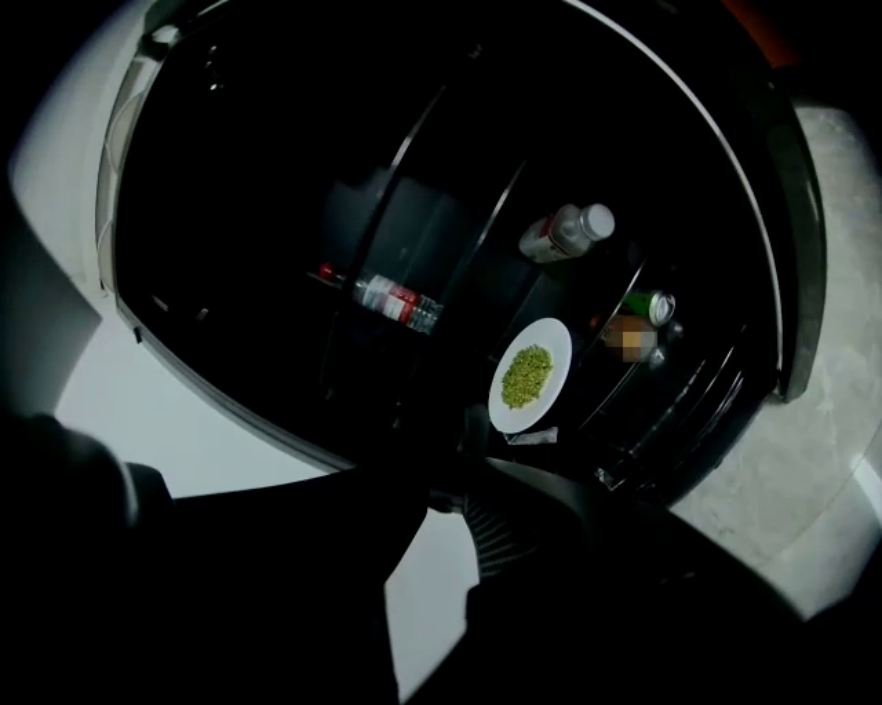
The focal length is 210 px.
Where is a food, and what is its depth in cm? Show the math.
Location: (528, 373)
Endpoints: (510, 407), (540, 347)
Apparent span = √((540 - 510)² + (407 - 347)²) = 67 px
Actual span ≈ 8.2 cm
Depth = focal length × actual span / apparent span = 210 × 8.2 / 67 = 25.7 cm
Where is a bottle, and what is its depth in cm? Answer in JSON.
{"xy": [568, 233], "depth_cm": 21.1}
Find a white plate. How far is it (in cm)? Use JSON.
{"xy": [549, 333], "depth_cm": 23.6}
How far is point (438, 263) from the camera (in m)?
0.362
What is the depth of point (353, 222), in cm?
34.0
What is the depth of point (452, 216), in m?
0.330
